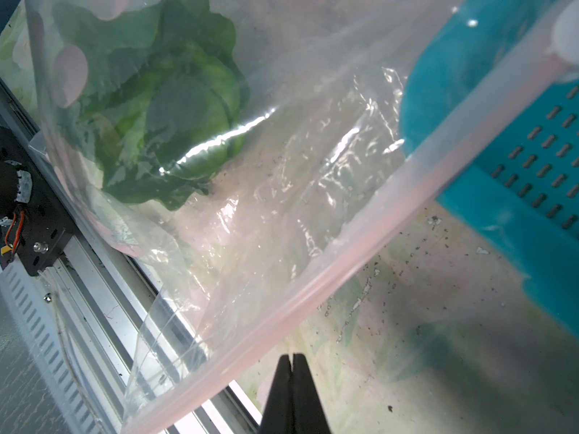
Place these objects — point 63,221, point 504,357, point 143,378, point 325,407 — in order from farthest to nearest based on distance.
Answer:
point 63,221, point 143,378, point 325,407, point 504,357

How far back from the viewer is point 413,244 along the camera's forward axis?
6.54 inches

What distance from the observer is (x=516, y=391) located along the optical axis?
139 millimetres

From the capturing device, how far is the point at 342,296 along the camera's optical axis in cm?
17.4

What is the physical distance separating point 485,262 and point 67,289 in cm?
37.0

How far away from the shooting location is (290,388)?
7.4 cm

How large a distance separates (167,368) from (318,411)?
19.3cm

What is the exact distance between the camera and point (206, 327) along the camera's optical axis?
0.201m

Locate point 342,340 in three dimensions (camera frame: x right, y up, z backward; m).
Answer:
(0.037, -0.081, -0.169)

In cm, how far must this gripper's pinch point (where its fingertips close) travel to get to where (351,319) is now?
8.9

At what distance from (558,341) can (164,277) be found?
0.279 metres

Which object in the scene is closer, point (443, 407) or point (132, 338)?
point (443, 407)

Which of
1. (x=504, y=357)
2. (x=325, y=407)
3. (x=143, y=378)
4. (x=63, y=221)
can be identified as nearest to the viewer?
(x=504, y=357)

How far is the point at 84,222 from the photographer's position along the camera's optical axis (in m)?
0.256

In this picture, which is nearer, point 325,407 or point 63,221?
point 325,407

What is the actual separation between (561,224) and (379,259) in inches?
4.04

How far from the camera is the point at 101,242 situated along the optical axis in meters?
0.246

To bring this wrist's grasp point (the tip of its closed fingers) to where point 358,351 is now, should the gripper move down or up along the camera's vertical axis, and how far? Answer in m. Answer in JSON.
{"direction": "down", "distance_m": 0.033}

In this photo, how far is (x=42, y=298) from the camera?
25.7 centimetres

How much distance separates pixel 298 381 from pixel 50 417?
31.1cm

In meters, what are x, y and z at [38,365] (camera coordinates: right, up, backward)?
(-0.259, -0.142, -0.244)

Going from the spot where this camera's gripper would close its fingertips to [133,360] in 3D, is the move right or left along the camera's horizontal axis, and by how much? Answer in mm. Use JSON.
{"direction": "left", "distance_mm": 140}

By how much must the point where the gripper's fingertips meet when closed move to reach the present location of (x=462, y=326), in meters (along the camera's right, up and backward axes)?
(0.109, -0.010, -0.058)

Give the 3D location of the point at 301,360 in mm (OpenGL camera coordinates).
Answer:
(4, -49, -87)

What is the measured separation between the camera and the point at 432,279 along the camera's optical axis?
0.160m

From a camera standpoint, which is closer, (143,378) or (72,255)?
(143,378)

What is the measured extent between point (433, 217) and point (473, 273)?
40 mm
